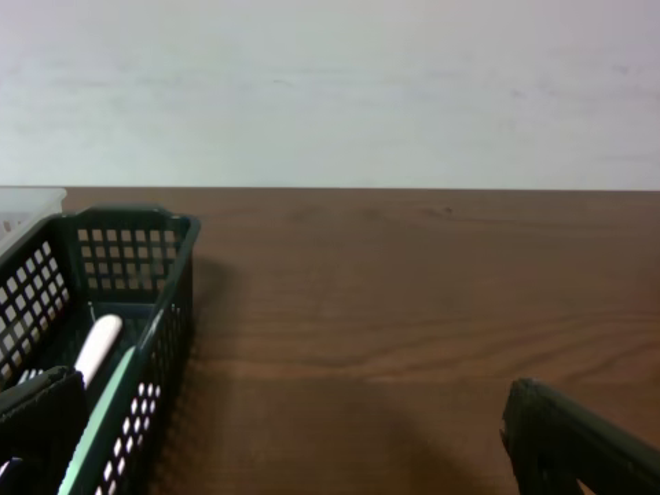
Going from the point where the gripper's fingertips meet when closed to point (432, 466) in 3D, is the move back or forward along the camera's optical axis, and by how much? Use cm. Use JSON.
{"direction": "forward", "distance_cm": 17.7}

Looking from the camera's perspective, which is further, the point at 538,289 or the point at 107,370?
the point at 538,289

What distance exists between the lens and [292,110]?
1.806 feet

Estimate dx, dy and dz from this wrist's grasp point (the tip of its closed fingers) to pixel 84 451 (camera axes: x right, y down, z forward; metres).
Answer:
(-0.090, 0.048, 0.076)

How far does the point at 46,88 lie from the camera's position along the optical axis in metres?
0.513

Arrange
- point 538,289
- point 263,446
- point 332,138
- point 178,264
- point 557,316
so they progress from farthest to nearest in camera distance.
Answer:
point 332,138 > point 538,289 > point 557,316 > point 178,264 > point 263,446

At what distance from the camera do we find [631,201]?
0.616 meters

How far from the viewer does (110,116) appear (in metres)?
0.537

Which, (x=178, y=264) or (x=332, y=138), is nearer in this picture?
(x=178, y=264)

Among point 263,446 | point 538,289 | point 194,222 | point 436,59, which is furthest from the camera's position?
point 436,59

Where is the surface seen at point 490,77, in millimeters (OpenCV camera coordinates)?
(189, -203, 547)

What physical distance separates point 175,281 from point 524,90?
48.2 cm

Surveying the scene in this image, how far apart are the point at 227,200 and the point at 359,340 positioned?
0.299 metres

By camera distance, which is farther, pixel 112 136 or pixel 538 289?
pixel 112 136

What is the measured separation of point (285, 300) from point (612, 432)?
0.340 metres

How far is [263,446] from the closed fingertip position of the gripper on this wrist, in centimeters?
20.4

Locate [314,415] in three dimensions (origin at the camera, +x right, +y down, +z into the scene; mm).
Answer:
(-11, 112, 298)

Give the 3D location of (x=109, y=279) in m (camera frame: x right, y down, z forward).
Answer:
(-0.190, 0.028, 0.368)

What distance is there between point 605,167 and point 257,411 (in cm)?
57.0

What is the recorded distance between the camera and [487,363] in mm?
348

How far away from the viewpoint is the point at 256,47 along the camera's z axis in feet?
1.664

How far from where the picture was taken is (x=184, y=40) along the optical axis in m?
0.497

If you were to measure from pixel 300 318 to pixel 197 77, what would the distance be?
0.326 m

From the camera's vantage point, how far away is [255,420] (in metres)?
0.291

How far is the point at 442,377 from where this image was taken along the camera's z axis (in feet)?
1.096

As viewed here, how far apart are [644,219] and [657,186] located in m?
0.108

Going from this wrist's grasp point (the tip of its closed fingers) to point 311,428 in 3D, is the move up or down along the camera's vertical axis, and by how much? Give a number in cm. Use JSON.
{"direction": "down", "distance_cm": 8.3}
